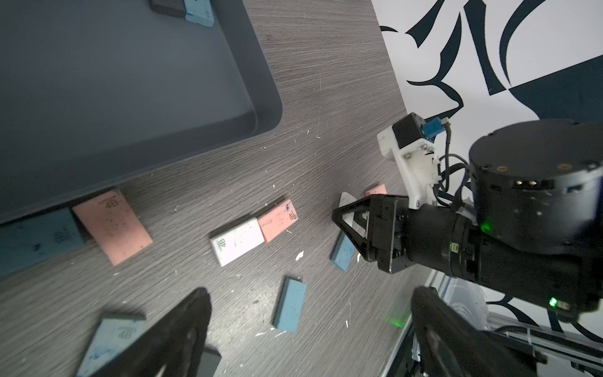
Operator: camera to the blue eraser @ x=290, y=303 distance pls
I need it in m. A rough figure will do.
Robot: 0.22 m
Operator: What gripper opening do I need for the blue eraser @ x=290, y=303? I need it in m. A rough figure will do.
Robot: 0.03 m
